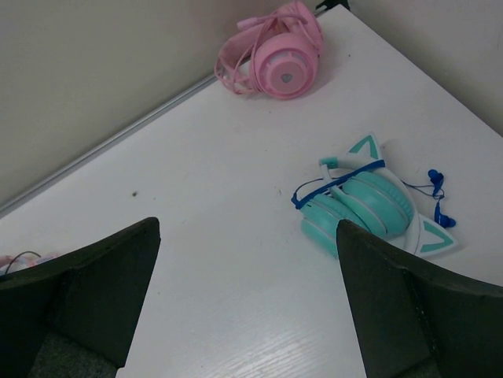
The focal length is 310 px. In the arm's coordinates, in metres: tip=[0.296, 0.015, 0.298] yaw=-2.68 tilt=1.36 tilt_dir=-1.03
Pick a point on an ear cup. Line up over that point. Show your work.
Ear cup: at (284, 66)
Where the gripper would land: (335, 299)
Gap right in the picture: about -0.029 m
Gap up in the picture: about 0.334 m
Picture right, in the arm's axes = (cos(yaw), sin(yaw)) = (cos(-2.68), sin(-2.68)) = (-0.895, -0.445)
Picture up, in the arm's axes = (-sin(yaw), cos(yaw)) = (0.445, -0.895)
Move = gap right * picture right + gap up * picture up = -0.029 * (-0.895, -0.445) + 0.334 * (0.445, -0.895) = (0.175, -0.286) m
Target = tip + move = (0.296, 0.015) + (0.175, -0.286) = (0.471, -0.271) m
Length of the move = sqrt(0.175^2 + (-0.286)^2) = 0.335 m
Lined up already (within 0.02 m)? 0.335 >= 0.02, so no
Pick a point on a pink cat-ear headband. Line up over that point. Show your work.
Pink cat-ear headband: at (281, 42)
Where the gripper would land: (335, 299)
Gap right in the picture: about -0.025 m
Gap up in the picture: about 0.356 m
Picture right, in the arm's axes = (cos(yaw), sin(yaw)) = (cos(-2.68), sin(-2.68)) = (-0.895, -0.445)
Picture up, in the arm's axes = (-sin(yaw), cos(yaw)) = (0.445, -0.895)
Move = gap right * picture right + gap up * picture up = -0.025 * (-0.895, -0.445) + 0.356 * (0.445, -0.895) = (0.181, -0.307) m
Target = tip + move = (0.296, 0.015) + (0.181, -0.307) = (0.477, -0.292) m
Length of the move = sqrt(0.181^2 + (-0.307)^2) = 0.356 m
Lined up already (within 0.02 m)? 0.356 >= 0.02, so no
